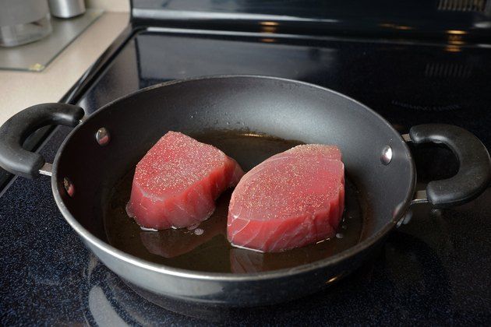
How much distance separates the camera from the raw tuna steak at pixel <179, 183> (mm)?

roughly 599 mm

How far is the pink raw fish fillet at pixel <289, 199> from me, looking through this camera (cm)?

roughly 57.7 cm

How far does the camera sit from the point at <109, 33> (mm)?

roughly 876 mm

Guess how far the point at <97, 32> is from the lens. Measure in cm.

roughly 87.9 cm

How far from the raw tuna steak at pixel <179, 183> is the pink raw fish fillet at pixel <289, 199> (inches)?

roughly 3.5 in

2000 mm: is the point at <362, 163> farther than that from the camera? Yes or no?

no

